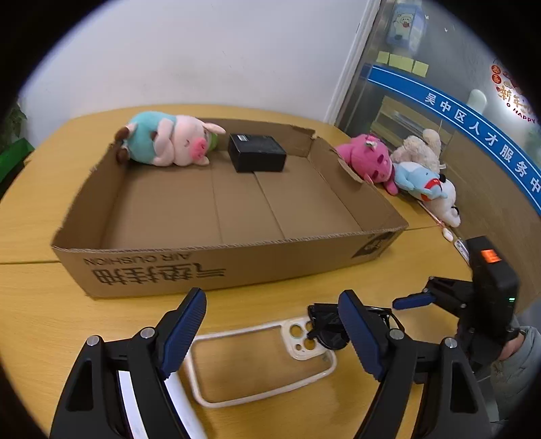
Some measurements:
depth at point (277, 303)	9.1 inches.
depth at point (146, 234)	9.3 inches.
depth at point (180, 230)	10.1 inches.
